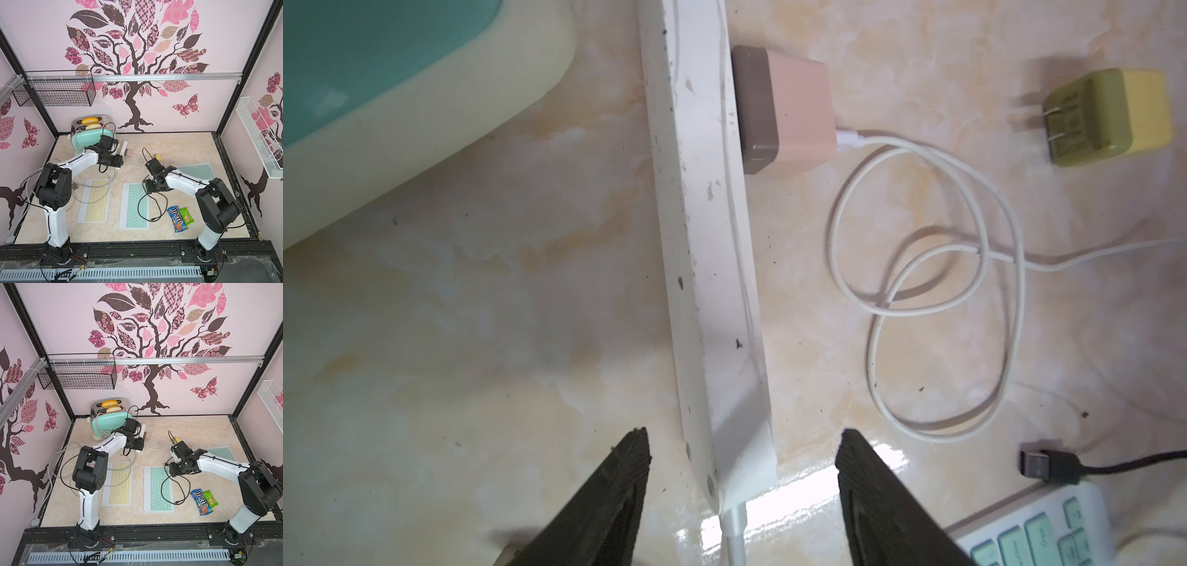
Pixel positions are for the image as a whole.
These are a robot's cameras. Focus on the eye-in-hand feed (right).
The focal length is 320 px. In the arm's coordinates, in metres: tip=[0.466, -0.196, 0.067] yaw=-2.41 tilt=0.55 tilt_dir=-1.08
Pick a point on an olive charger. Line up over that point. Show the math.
Olive charger: at (1109, 116)
Where the gripper would land: (732, 429)
Gap right in the picture: about 0.196 m
Gap up in the picture: about 0.127 m
Picture right, in the arm's axes = (cos(yaw), sin(yaw)) = (cos(-2.41), sin(-2.41)) = (-0.744, -0.668)
Picture up, in the arm's axes = (-sin(yaw), cos(yaw)) = (0.668, -0.744)
Move = gap right * picture right + gap up * picture up = 0.196 * (-0.744, -0.668) + 0.127 * (0.668, -0.744) = (-0.061, -0.225) m
New position = tip + move = (0.466, -0.196) + (-0.061, -0.225) = (0.405, -0.421) m
Length of the move = sqrt((-0.061)^2 + (-0.225)^2) = 0.233 m
Lined up already (within 0.02 m)? 0.233 >= 0.02, so no
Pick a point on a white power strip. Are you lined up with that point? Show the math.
White power strip: at (707, 244)
Where the gripper would land: (732, 429)
Gap right in the picture: about -0.009 m
Gap up in the picture: about 0.060 m
Picture right, in the arm's axes = (cos(yaw), sin(yaw)) = (cos(-2.41), sin(-2.41)) = (-0.744, -0.668)
Picture up, in the arm's axes = (-sin(yaw), cos(yaw)) = (0.668, -0.744)
Move = gap right * picture right + gap up * picture up = -0.009 * (-0.744, -0.668) + 0.060 * (0.668, -0.744) = (0.047, -0.039) m
New position = tip + move = (0.466, -0.196) + (0.047, -0.039) = (0.513, -0.235) m
Length of the move = sqrt(0.047^2 + (-0.039)^2) = 0.061 m
Lined up (within 0.02 m)? 0.061 >= 0.02, so no
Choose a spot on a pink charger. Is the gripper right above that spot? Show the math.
Pink charger: at (793, 111)
Where the gripper would land: (732, 429)
Gap right in the picture: about 0.025 m
Gap up in the picture: about 0.112 m
Picture right, in the arm's axes = (cos(yaw), sin(yaw)) = (cos(-2.41), sin(-2.41)) = (-0.744, -0.668)
Picture up, in the arm's axes = (-sin(yaw), cos(yaw)) = (0.668, -0.744)
Move = gap right * picture right + gap up * picture up = 0.025 * (-0.744, -0.668) + 0.112 * (0.668, -0.744) = (0.056, -0.100) m
New position = tip + move = (0.466, -0.196) + (0.056, -0.100) = (0.522, -0.296) m
Length of the move = sqrt(0.056^2 + (-0.100)^2) = 0.115 m
Lined up (within 0.02 m)? 0.115 >= 0.02, so no
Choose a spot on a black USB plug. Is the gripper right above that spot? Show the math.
Black USB plug: at (1039, 463)
Where the gripper would land: (732, 429)
Gap right in the picture: about 0.174 m
Gap up in the picture: about -0.044 m
Picture right, in the arm's axes = (cos(yaw), sin(yaw)) = (cos(-2.41), sin(-2.41)) = (-0.744, -0.668)
Picture up, in the arm's axes = (-sin(yaw), cos(yaw)) = (0.668, -0.744)
Move = gap right * picture right + gap up * picture up = 0.174 * (-0.744, -0.668) + (-0.044) * (0.668, -0.744) = (-0.159, -0.083) m
New position = tip + move = (0.466, -0.196) + (-0.159, -0.083) = (0.307, -0.279) m
Length of the move = sqrt((-0.159)^2 + (-0.083)^2) = 0.179 m
Lined up (within 0.02 m)? 0.179 >= 0.02, so no
